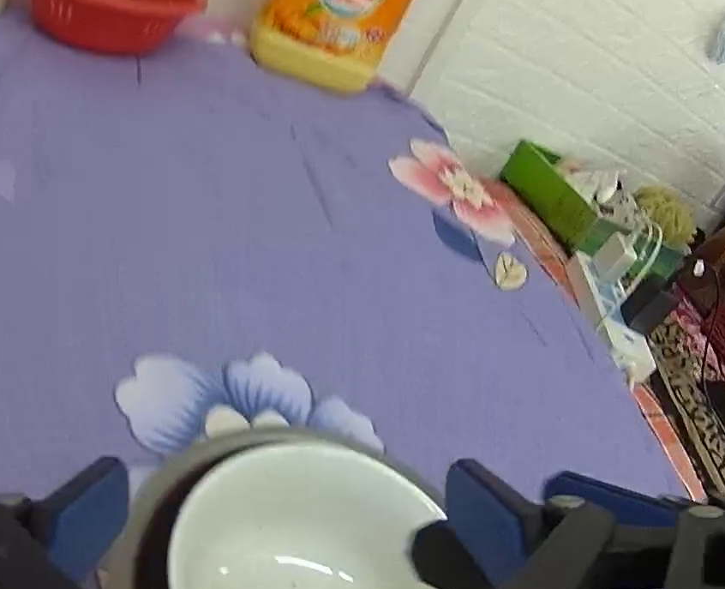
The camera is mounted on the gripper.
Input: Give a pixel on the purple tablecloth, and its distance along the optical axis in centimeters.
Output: [21, 276], 28.2 cm
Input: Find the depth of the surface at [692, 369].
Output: approximately 82.1 cm
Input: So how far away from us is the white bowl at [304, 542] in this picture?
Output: approximately 22.9 cm
